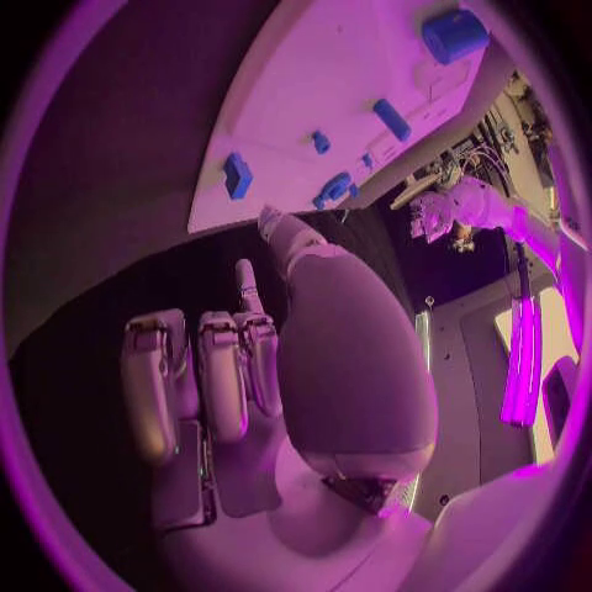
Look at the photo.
Range to the point at [264, 125]? Tell me briefly.
It's 90 millimetres away.

Is the point at [209, 197] further away from the camera than the point at [352, 148]?
No

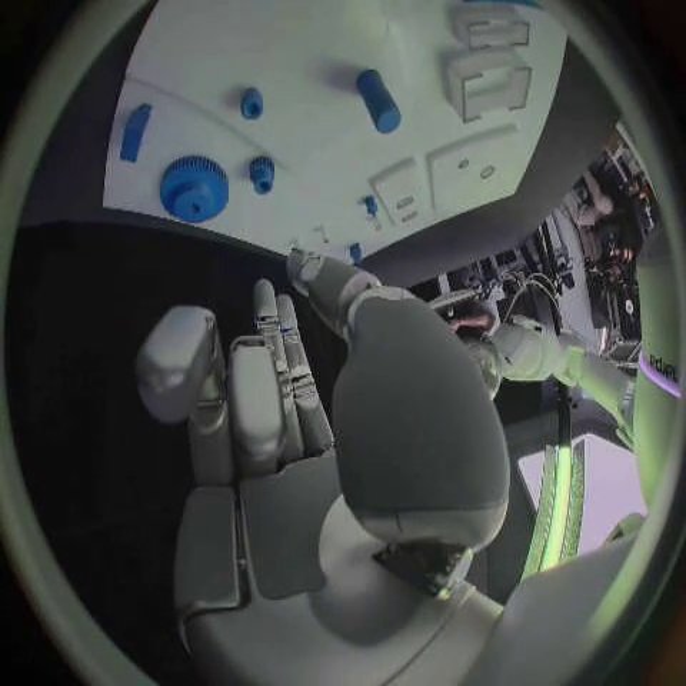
Range to the gear at [195, 187]? Tell me briefly.
It's 108 millimetres away.

Is the point at [415, 267] further away from the camera than the point at [215, 190]?
Yes

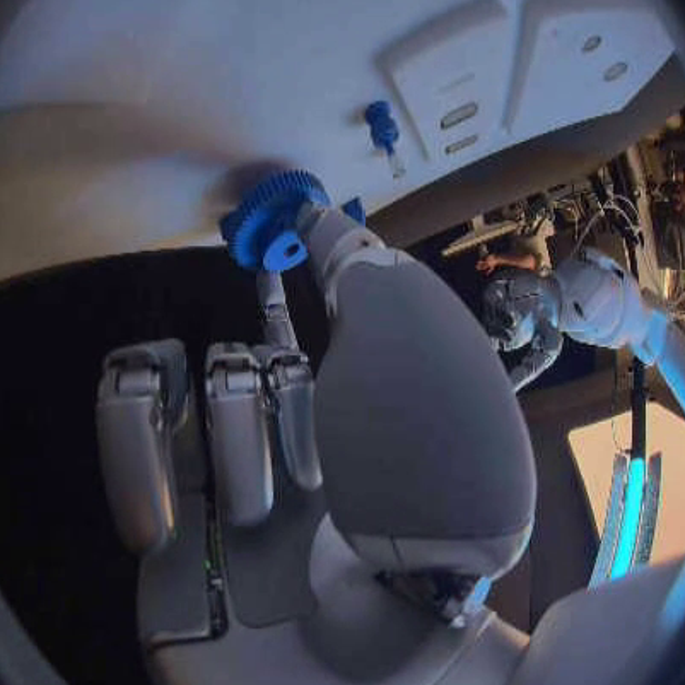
Range to the point at [431, 99]? Tell me briefly.
It's 81 millimetres away.

Is the point at [419, 111] further away from the camera than the point at [151, 251]?
No

